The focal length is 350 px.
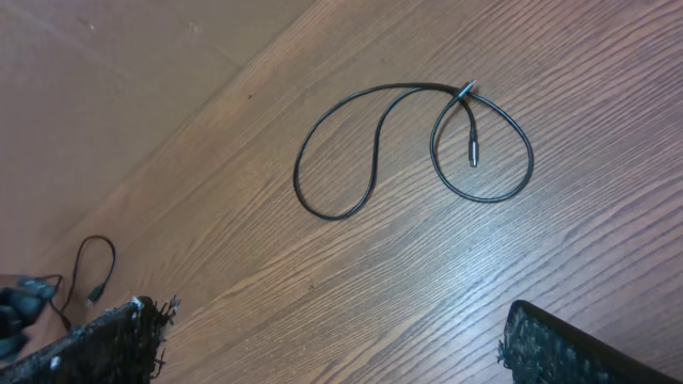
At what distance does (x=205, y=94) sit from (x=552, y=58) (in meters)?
0.589

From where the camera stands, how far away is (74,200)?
2.503 ft

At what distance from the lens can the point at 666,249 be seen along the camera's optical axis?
309 millimetres

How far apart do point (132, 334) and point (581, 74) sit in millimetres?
466

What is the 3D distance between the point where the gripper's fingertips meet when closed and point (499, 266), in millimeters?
328

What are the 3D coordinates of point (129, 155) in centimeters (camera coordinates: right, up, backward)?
(-44.1, 7.4, -72.8)

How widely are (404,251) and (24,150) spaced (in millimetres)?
706

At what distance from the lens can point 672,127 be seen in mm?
330

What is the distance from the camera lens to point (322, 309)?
1.490ft

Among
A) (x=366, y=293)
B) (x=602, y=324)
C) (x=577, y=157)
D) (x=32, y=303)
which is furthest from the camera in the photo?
(x=32, y=303)

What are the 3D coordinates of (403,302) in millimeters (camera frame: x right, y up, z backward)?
(77, -132, -407)

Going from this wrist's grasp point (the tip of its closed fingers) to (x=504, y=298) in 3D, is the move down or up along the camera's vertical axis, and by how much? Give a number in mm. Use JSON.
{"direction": "down", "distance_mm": 78}

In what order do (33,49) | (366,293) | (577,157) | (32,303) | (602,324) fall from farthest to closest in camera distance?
1. (32,303)
2. (33,49)
3. (366,293)
4. (577,157)
5. (602,324)

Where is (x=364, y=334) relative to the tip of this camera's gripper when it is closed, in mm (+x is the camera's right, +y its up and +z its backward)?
(32, -140, -324)

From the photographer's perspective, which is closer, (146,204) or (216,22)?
(216,22)

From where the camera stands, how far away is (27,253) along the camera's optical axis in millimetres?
833

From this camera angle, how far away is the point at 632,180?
0.334m

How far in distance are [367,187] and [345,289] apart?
0.453 feet

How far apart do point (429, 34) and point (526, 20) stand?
122 millimetres

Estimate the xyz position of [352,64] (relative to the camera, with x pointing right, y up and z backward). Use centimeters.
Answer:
(2.3, 19.6, -54.0)

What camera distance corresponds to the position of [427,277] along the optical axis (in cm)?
40.2

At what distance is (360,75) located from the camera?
1.731 ft

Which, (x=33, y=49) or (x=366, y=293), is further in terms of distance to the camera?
(x=33, y=49)

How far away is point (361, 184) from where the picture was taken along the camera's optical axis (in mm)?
476

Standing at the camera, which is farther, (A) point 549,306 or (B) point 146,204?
(B) point 146,204

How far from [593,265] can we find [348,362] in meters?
0.285

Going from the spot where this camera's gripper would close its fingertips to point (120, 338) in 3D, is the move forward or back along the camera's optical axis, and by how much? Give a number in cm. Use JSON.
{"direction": "back", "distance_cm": 1.7}
